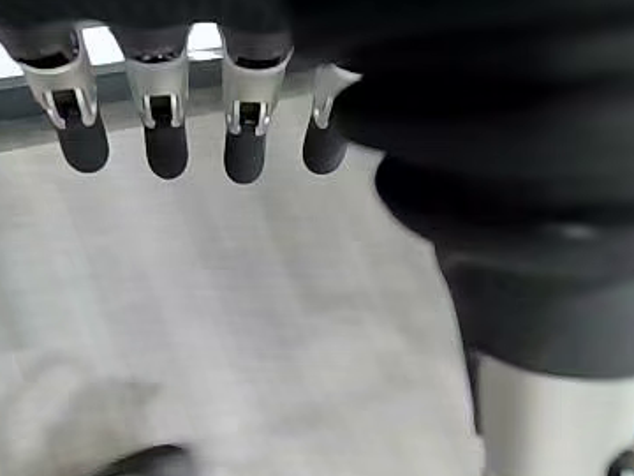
Quick sanity check: point (529, 76) more than 0.094 m out from the camera? (yes/no) -> no
Measure the straight-line distance from point (189, 230) to point (541, 353). No need to be exact. Tell me briefly. -> About 0.62 m, straight-line.
Which lies at a shorter distance from the camera: point (458, 374) or point (354, 67)? Answer in a sentence. -> The closer one is point (354, 67).
Is point (13, 281) less than 0.41 m out from the lens? (yes/no) -> no
Range to point (189, 230)? No need to be exact. Answer in a sentence. -> The camera is 0.66 m from point (189, 230).
